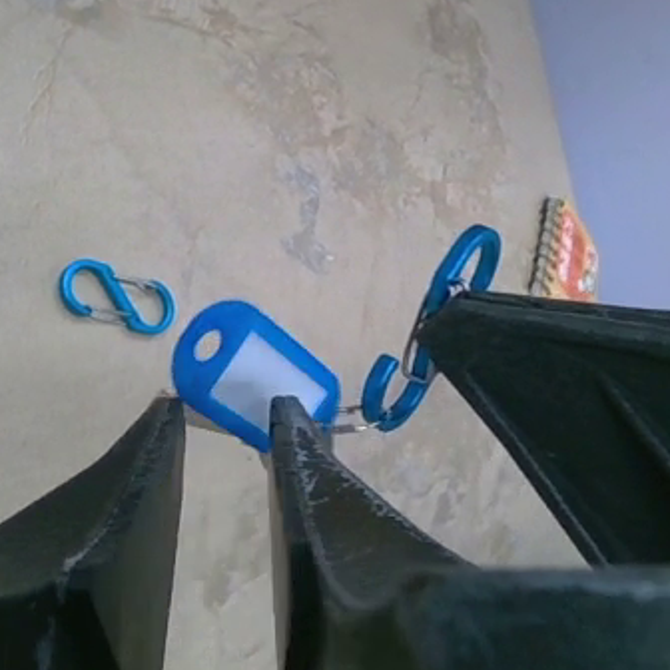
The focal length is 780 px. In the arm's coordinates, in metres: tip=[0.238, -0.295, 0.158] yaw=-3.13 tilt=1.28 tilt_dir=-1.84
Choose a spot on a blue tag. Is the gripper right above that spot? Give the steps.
Blue tag: at (256, 371)
Going straight down, the gripper lands at: (226, 414)
Gap right in the image: about -0.001 m
Gap up in the image: about 0.007 m
Image right, in the arm's axes = (cos(yaw), sin(yaw)) = (cos(-3.13), sin(-3.13)) = (-1.000, -0.012)
Image up, in the arm's axes = (-sin(yaw), cos(yaw)) = (0.012, -1.000)
Move = gap right * image right + gap up * image up = -0.001 * (-1.000, -0.012) + 0.007 * (0.012, -1.000) = (0.001, -0.007) m
Target = tip + move = (0.238, -0.295) + (0.001, -0.007) = (0.239, -0.302) m
Length of the move = sqrt(0.001^2 + (-0.007)^2) = 0.007 m
Lined up (within 0.02 m)? 0.007 < 0.02, so yes
